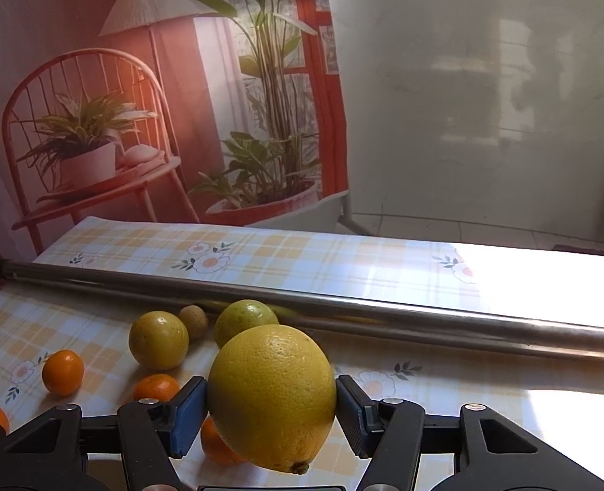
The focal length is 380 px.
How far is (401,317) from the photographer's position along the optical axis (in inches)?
10.24

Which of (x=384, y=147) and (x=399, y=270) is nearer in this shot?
(x=399, y=270)

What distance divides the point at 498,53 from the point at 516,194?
0.506m

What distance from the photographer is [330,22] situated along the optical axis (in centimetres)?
92.4

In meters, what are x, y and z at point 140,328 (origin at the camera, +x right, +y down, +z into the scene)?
(-0.118, 0.059, 0.252)

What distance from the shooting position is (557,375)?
0.715 ft

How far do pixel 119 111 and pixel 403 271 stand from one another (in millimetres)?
750

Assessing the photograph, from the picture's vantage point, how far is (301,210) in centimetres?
112.2

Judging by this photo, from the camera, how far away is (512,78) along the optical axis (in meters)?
1.009

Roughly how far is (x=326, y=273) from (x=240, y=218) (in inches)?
28.48

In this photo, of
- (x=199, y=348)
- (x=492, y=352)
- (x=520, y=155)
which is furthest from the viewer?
(x=520, y=155)

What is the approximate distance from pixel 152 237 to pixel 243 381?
0.398 metres

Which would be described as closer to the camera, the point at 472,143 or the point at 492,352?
the point at 492,352

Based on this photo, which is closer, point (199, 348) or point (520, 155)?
point (199, 348)

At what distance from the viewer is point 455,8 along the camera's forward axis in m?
0.946

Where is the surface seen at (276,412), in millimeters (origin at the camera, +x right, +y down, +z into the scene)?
(-7, 51, 107)

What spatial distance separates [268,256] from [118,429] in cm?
32.1

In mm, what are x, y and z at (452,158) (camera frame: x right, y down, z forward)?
(527, -315, 1223)

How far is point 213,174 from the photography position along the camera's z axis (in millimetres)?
968

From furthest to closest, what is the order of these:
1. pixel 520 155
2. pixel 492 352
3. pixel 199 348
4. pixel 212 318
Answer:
pixel 520 155
pixel 212 318
pixel 199 348
pixel 492 352

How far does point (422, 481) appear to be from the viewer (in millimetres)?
175

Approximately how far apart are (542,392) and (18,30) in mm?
1045

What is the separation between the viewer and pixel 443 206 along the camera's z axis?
132.7 centimetres
